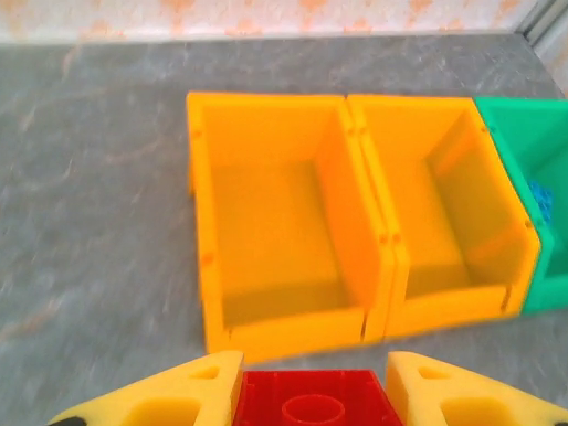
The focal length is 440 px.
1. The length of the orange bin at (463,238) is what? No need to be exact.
0.18 m
